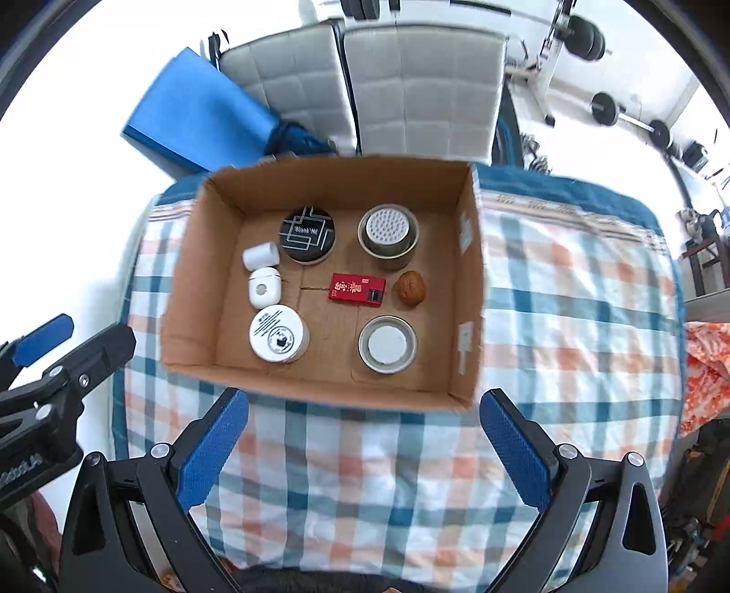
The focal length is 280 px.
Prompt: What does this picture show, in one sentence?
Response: It shows a gripper's view of an open cardboard box of small items resting on a checked cloth.

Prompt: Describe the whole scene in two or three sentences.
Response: An open cardboard box holding several small items, including round tins and a brown wrinkled ball, sits on a checked cloth in blue, orange and white. Behind it are pale padded seat backs and a blue folded mat, with barbells at the upper right. Black gripper jaws with blue pads reach in from the lower edge.

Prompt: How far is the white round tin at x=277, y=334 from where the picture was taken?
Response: 12.4 inches

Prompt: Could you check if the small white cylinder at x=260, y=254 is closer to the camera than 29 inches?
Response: Yes

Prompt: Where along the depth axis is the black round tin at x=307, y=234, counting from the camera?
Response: 13.7 inches

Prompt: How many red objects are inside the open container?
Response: There is one red object inside it.

